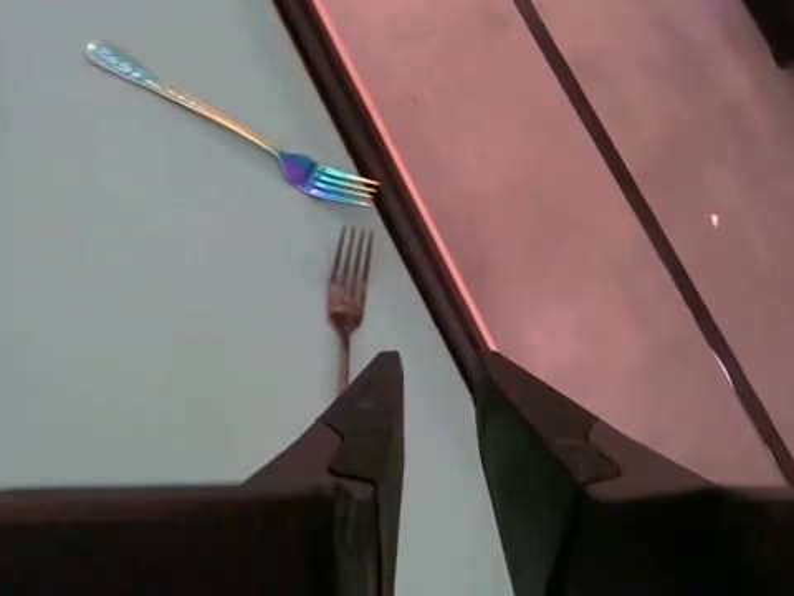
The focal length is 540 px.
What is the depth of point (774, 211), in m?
1.858
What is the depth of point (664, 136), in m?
1.771
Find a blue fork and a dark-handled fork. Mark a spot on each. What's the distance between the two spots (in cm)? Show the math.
Blue fork: pixel (326, 182), depth ≈ 36.8 cm
Dark-handled fork: pixel (348, 280), depth ≈ 35.8 cm
Gap across the image ≈ 6.9 cm
Depth gap = 36.8 - 35.8 = 1.0 cm
Straight-line distance = √(gap across the image² + depth gap²) = √(6.9² + 1.0²) = 7.0 cm
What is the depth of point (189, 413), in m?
0.309
